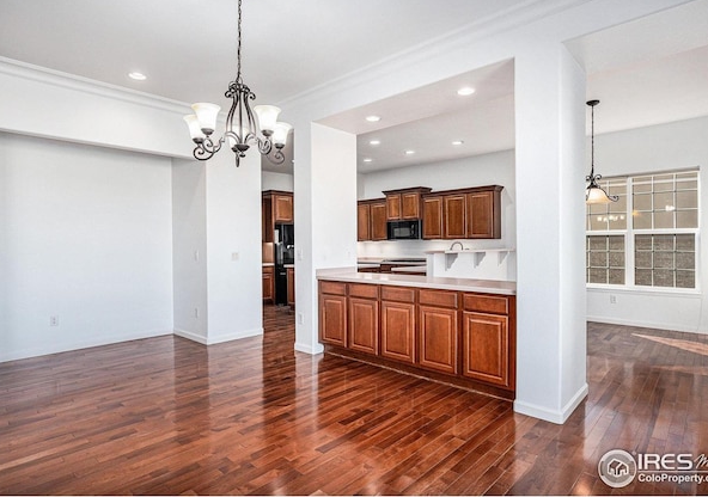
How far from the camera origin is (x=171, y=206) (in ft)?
18.9

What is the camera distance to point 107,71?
4006 mm

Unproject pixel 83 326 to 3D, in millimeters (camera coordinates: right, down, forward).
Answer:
(-3171, 921, 4974)

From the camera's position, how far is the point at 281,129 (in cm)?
307

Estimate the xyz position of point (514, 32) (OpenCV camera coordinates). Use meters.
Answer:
(1.17, -1.56, 3.05)

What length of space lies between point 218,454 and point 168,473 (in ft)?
0.92

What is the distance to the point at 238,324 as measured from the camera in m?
5.46

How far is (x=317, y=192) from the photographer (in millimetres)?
4706

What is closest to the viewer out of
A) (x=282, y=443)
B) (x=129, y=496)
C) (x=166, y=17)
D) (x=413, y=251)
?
(x=129, y=496)

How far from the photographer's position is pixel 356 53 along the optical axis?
3639 millimetres

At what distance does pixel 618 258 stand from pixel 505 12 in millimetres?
4900

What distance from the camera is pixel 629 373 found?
388 cm

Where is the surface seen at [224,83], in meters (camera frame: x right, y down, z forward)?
(-1.31, -1.68, 4.31)

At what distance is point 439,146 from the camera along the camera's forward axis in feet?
22.5

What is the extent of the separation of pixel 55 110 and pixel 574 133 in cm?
467

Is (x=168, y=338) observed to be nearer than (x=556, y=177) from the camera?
No

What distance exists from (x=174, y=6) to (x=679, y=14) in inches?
126

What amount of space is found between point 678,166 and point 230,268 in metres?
6.10

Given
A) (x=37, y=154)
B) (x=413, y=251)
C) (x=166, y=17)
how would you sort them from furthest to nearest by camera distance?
(x=413, y=251), (x=37, y=154), (x=166, y=17)

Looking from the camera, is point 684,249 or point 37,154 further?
point 684,249

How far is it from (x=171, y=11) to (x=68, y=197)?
9.63 ft

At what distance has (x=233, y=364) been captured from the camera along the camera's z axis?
4274mm

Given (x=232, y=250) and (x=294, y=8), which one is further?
(x=232, y=250)
